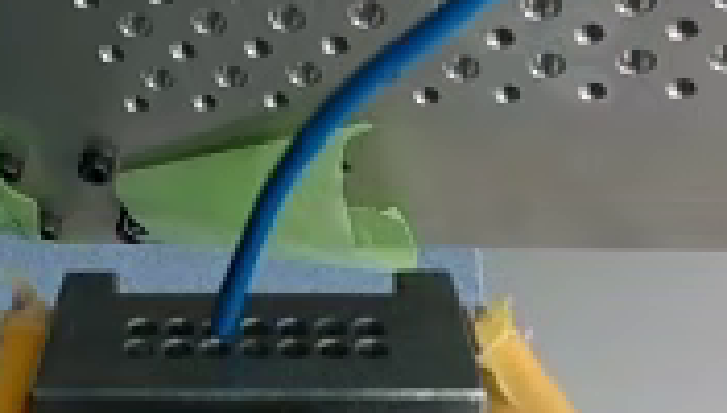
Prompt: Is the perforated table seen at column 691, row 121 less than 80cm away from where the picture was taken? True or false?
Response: True.

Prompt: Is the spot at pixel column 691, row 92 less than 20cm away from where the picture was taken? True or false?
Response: False.

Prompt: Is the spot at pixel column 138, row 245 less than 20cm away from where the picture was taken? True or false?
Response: False.

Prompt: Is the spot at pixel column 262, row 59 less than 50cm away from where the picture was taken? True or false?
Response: True.

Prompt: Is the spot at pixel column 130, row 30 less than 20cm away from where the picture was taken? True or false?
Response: False.

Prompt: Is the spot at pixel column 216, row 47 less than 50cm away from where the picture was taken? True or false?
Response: True.

